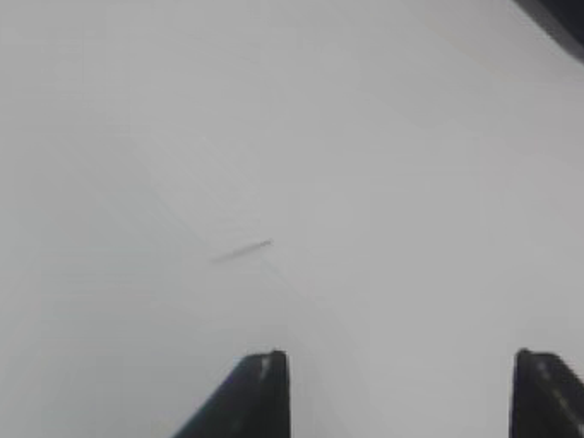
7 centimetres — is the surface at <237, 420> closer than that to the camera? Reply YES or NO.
NO

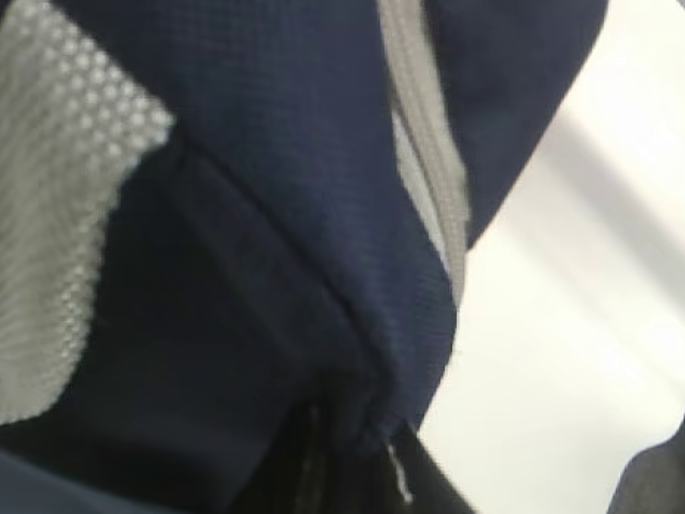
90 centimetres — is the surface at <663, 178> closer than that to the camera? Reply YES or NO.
YES

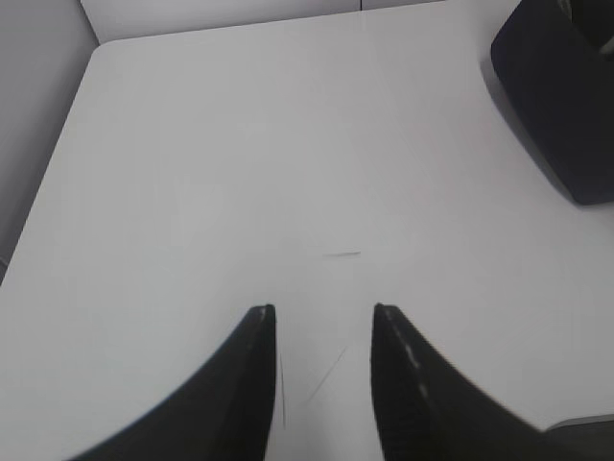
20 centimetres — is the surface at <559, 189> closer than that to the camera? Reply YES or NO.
NO

